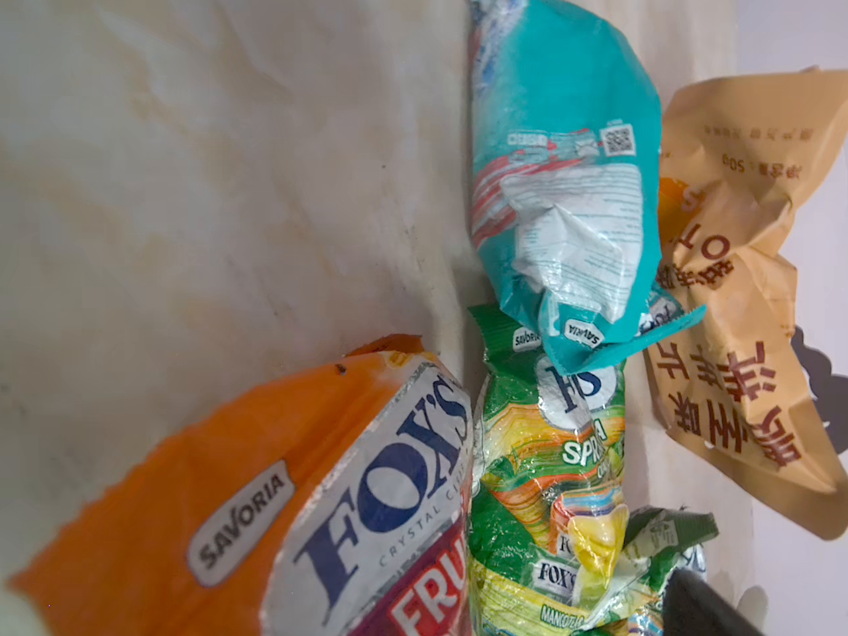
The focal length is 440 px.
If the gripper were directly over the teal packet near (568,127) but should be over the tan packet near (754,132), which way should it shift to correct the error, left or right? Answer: Right.
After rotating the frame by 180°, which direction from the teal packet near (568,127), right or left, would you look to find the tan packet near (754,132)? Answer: Left.
